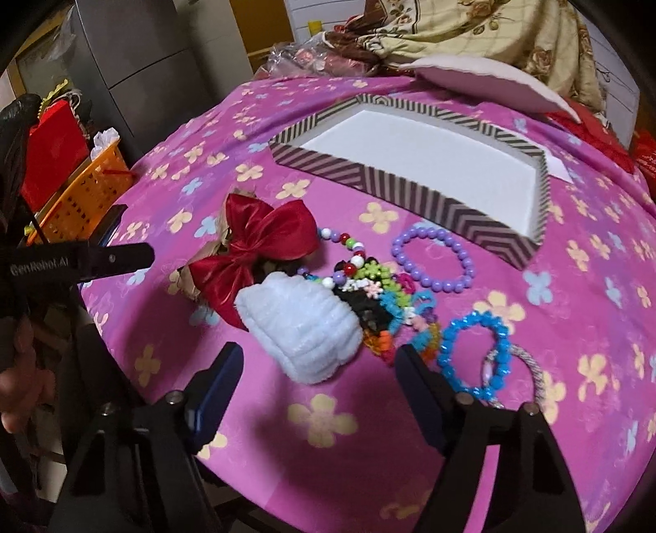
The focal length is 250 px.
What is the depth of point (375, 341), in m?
0.16
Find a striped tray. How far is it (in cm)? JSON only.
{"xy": [393, 180], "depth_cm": 20.8}
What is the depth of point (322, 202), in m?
0.26
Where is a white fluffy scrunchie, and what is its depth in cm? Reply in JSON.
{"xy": [305, 323], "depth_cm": 14.3}
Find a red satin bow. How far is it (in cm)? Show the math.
Location: (262, 242)
Opposite edges: (204, 299), (293, 200)
Span in pixels = sqrt((293 - 204)**2 + (299 - 200)**2) = 133 px
True span ~ 10.5 cm
Depth = focal length * true span / span in pixels = 250 * 10.5 / 133 = 19.7 cm
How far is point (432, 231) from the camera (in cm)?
20.2
